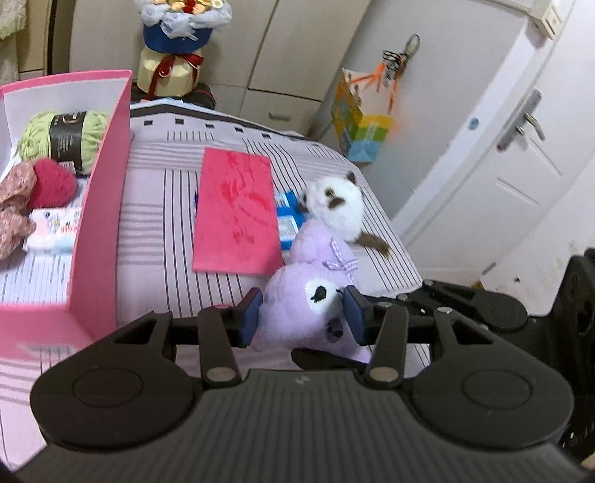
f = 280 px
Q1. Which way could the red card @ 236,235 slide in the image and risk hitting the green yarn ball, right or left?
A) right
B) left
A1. B

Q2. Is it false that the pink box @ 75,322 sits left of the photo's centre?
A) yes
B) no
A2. B

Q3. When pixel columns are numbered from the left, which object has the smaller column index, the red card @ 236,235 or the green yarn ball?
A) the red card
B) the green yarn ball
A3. B

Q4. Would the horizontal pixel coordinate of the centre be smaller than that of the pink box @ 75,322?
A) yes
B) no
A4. B

